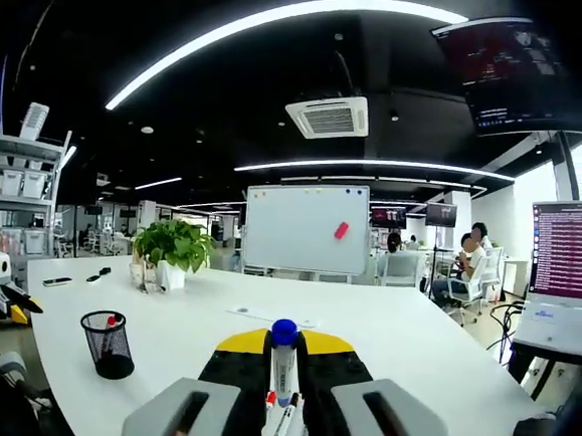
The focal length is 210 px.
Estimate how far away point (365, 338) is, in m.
0.458
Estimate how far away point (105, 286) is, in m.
0.676
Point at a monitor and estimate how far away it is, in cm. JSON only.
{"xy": [439, 215], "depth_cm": 254.3}
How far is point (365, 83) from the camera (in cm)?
180.1
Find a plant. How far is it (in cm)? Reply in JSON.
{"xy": [176, 241], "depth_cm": 76.5}
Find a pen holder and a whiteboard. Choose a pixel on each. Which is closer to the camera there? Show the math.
Pen holder: pixel (110, 347), depth ~ 21.9 cm
Whiteboard: pixel (293, 220), depth ~ 148.1 cm
Comparison: 21.9 < 148.1
Closer: pen holder
